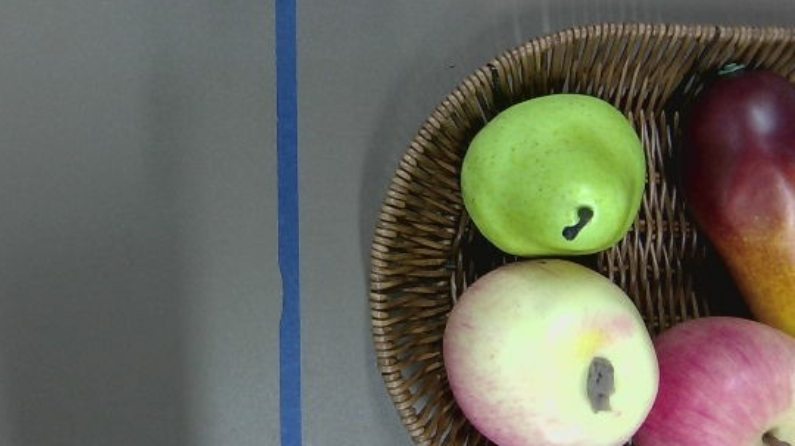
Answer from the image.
Q: I'm about to grab the green pear. How wide is it?
A: 7.4 centimetres
Q: What distance separates the green pear from the camera?
A: 26.5 centimetres
Q: How far is the wicker basket from where the picture was taken?
A: 31.6 centimetres
